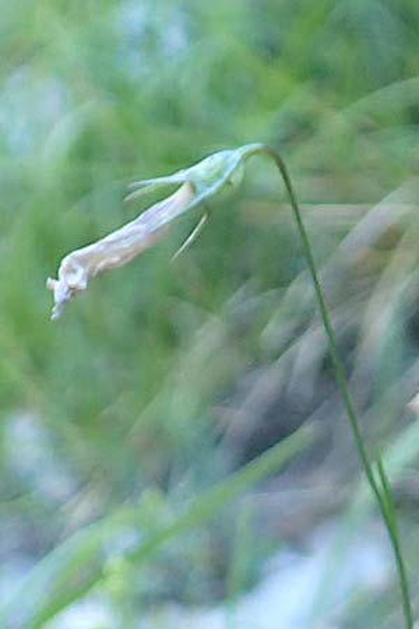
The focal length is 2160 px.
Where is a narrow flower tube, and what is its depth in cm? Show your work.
Position in the image: (147, 222)
Edges: (52, 312), (259, 144)
Span in pixels = sqrt((259 - 52)^2 + (312 - 144)^2) = 267 px
True span: about 2.5 cm
Depth = focal length * true span / span in pixels = 2160 * 2.5 / 267 = 20.2 cm
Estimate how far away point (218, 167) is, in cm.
20.4
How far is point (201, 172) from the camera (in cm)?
20.4
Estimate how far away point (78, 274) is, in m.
0.206
